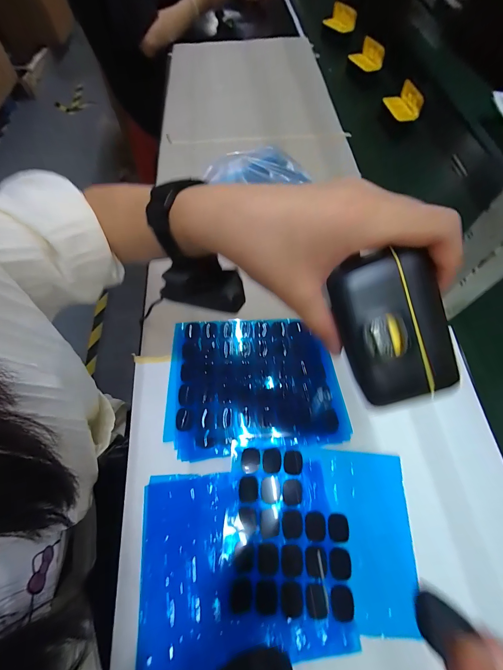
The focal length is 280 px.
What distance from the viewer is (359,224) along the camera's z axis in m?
0.122

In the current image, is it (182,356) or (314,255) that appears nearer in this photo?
(314,255)

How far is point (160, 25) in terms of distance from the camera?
2.667ft

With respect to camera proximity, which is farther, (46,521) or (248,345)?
(248,345)

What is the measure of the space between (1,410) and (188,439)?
18.0 centimetres

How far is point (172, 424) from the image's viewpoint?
311 millimetres

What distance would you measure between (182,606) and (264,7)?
4.683 ft

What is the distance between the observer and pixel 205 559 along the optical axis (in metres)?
0.264

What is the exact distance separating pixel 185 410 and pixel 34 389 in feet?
0.491

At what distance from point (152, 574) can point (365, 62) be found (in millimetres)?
1024

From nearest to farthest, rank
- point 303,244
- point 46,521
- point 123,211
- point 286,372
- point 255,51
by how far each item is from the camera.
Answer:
point 303,244, point 46,521, point 123,211, point 286,372, point 255,51

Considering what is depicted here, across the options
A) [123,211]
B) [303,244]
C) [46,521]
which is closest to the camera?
[303,244]

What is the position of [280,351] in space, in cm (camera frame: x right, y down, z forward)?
(3.6, 2.1, 35.4)

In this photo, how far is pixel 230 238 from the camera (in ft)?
0.482

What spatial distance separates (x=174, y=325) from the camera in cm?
37.3

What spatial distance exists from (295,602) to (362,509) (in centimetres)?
10.2

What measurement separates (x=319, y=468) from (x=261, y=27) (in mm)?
1246

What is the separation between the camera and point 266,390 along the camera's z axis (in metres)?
0.335

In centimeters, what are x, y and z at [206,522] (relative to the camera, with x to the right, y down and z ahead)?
(-4.4, 18.5, 27.7)

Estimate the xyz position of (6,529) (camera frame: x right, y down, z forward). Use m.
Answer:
(-0.138, 0.109, 0.159)

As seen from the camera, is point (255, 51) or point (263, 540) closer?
point (263, 540)

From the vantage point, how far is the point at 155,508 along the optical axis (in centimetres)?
28.3

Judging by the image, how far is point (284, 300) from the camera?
0.501ft
